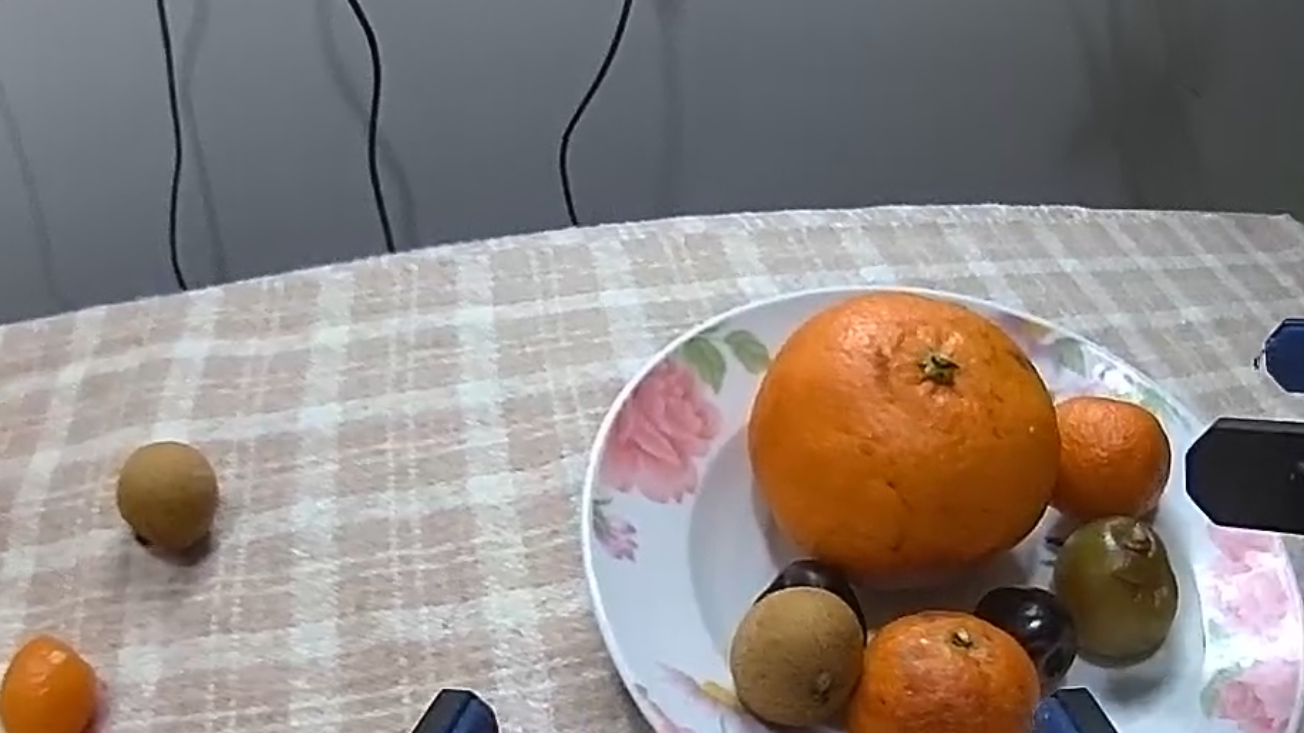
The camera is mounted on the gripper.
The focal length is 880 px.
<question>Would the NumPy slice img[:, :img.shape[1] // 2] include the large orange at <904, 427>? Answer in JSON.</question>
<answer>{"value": "no"}</answer>
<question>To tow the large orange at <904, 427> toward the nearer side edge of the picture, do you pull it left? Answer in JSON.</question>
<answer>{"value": "no"}</answer>
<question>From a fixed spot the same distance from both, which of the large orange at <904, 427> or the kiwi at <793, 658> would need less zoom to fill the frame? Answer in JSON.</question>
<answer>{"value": "the large orange"}</answer>
